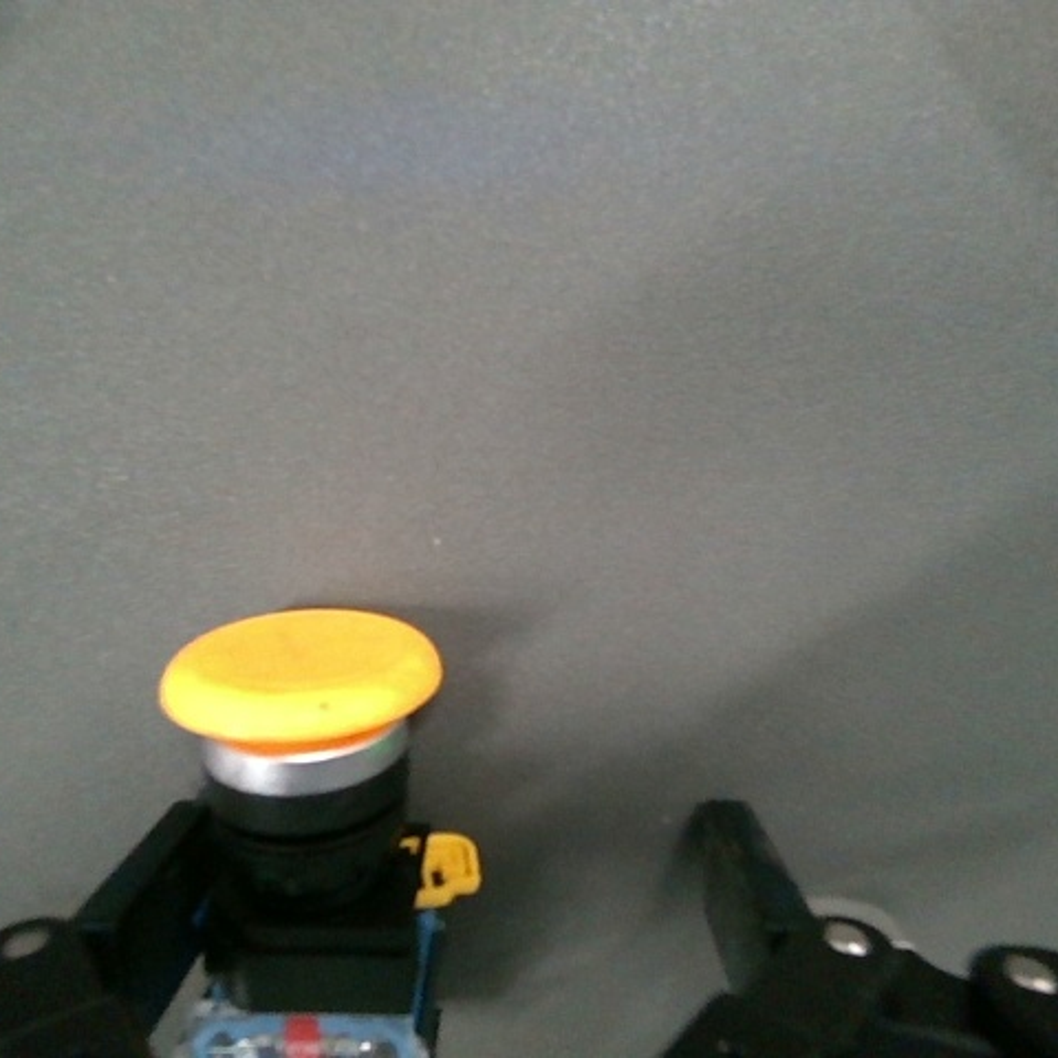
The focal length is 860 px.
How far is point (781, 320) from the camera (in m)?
0.13
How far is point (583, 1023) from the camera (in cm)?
15.5
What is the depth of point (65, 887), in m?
0.15
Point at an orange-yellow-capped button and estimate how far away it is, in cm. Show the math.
Location: (287, 682)
Edge pixels: (161, 704), (437, 656)
Span in pixels = √((437 - 161)² + (704 - 656)²) = 280 px
True span ≈ 3.9 cm
Distance = focal length · true span / span in pixels = 860 · 3.9 / 280 = 12.0 cm
